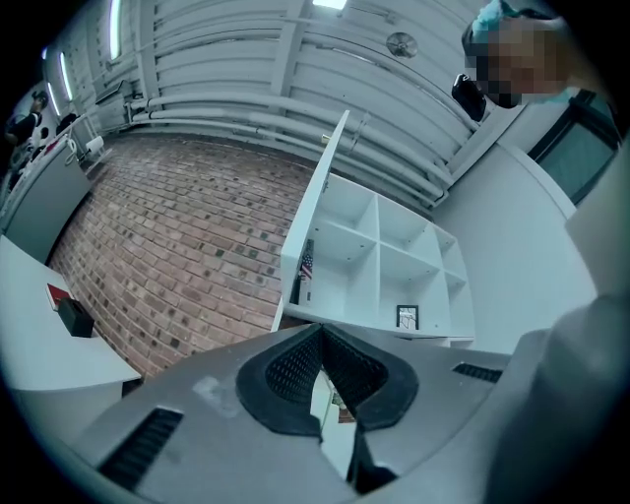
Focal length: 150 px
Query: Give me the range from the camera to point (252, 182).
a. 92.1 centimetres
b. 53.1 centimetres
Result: a.
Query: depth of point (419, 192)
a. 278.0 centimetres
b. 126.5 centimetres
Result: b.
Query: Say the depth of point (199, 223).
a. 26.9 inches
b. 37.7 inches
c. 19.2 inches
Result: a.
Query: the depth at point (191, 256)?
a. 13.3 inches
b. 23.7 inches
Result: b.
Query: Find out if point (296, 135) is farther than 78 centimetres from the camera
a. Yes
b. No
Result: a.
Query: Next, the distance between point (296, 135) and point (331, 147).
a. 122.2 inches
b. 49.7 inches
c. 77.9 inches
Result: b.
